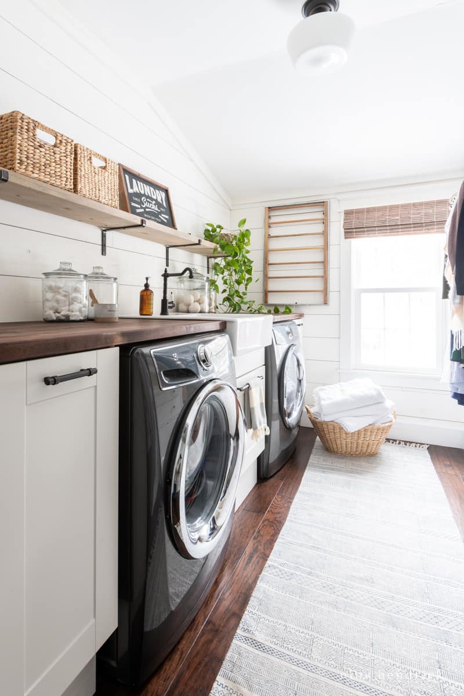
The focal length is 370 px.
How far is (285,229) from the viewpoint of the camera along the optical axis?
3324 millimetres

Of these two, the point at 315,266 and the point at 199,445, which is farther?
the point at 315,266

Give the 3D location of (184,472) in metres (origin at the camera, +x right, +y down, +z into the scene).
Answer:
(-0.13, 0.35, 1.03)

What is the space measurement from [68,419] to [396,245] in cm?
306

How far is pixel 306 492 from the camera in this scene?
7.01ft

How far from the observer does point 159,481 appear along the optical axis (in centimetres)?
95

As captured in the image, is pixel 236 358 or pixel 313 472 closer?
pixel 236 358

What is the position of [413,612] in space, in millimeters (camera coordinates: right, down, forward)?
(632, 924, 1294)

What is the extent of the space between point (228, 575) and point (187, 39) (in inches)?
97.2

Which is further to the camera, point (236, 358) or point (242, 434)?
point (236, 358)

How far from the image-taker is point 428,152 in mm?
2643

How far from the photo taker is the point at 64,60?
1615 mm

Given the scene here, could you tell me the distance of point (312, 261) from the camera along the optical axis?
323 centimetres

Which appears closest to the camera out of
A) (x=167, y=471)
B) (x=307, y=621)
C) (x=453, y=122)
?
(x=167, y=471)

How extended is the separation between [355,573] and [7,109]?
224cm

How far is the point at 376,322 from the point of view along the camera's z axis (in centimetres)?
319

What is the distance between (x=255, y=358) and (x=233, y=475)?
0.75 metres

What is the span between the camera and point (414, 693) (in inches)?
39.9

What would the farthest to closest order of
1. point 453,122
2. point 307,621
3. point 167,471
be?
point 453,122 > point 307,621 > point 167,471

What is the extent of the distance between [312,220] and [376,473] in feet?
6.92

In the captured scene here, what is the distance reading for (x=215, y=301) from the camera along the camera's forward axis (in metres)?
2.91

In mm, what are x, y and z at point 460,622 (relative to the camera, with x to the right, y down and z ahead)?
(770, 924, 1251)

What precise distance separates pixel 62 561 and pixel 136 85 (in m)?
2.32
